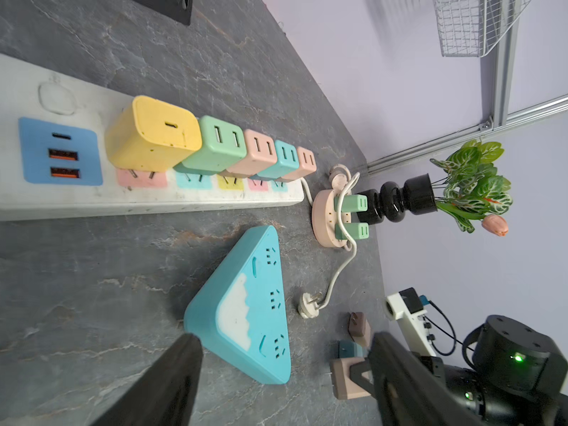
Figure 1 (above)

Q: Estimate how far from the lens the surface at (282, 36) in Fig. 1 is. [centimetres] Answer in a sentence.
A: The distance from the camera to the surface at (282, 36) in Fig. 1 is 48.7 cm.
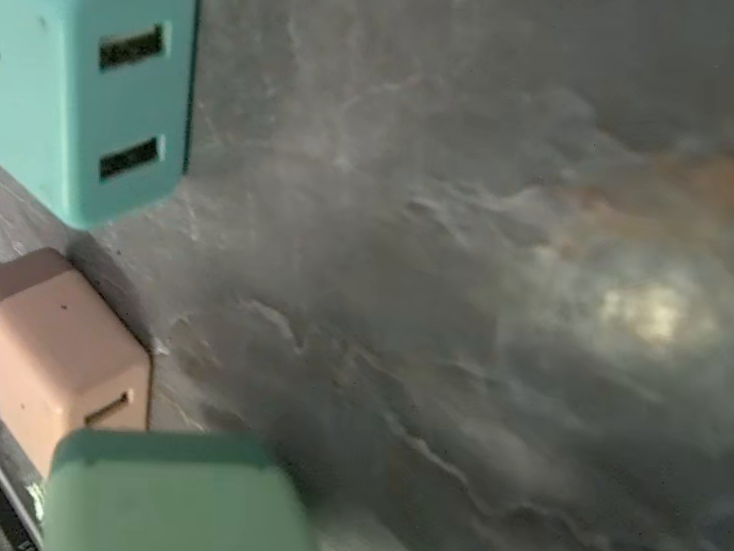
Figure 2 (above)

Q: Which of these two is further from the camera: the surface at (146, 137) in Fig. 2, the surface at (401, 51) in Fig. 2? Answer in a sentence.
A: Ranking the surface at (146, 137) in Fig. 2 and the surface at (401, 51) in Fig. 2 by depth, the farther comes out as the surface at (146, 137) in Fig. 2.
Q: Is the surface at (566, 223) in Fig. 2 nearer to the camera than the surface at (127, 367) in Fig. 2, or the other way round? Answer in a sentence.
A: Of the surface at (127, 367) in Fig. 2 and the surface at (566, 223) in Fig. 2, the lower depth value goes to the surface at (566, 223) in Fig. 2.
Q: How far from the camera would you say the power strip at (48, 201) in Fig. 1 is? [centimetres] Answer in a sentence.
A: Along the camera's viewing axis, the power strip at (48, 201) in Fig. 1 is 12.3 cm out.
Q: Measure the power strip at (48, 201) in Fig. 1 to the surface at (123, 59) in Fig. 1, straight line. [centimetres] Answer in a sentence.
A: Going straight from the power strip at (48, 201) in Fig. 1 to the surface at (123, 59) in Fig. 1 covers 14.1 cm.
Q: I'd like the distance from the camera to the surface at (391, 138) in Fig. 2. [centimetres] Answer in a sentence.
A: The camera depth at the surface at (391, 138) in Fig. 2 is 8.5 cm.
